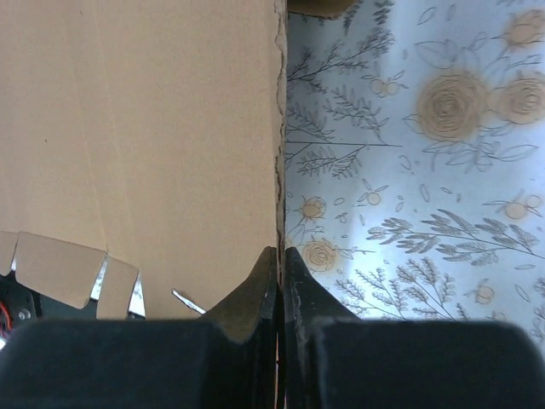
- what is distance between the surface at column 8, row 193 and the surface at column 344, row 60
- 389 millimeters
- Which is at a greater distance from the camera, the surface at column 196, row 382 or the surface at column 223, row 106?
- the surface at column 223, row 106
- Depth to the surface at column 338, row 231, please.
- 281 millimeters
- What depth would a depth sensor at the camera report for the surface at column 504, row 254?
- 236 millimeters
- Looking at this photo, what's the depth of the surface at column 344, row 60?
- 249 millimeters
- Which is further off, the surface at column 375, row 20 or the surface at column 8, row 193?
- the surface at column 8, row 193
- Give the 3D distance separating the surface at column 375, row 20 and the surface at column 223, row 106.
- 115 millimeters
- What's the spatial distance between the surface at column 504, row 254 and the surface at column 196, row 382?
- 261 millimeters
